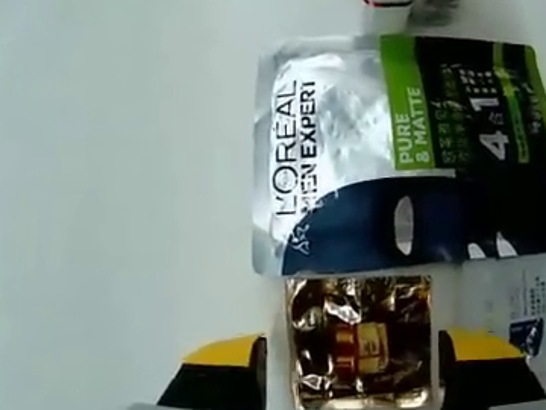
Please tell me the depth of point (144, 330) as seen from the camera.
150 mm.
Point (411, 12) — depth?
132 mm.
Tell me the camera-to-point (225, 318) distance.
141 mm.
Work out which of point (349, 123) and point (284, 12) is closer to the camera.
Point (349, 123).
